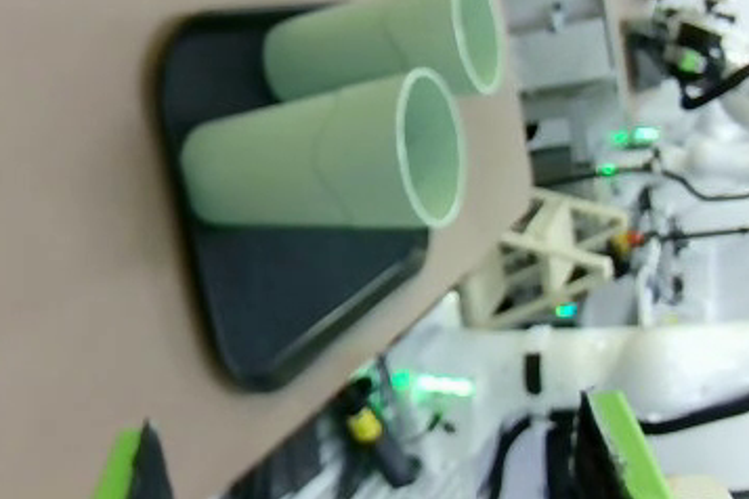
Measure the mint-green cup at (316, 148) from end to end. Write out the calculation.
Real size ≈ 17.2 cm
Edge pixels: (183, 148), (464, 148)
Apparent size = 464 - 183 = 281 px
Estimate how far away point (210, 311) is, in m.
0.470
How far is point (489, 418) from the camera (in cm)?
99.3
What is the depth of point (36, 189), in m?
0.382
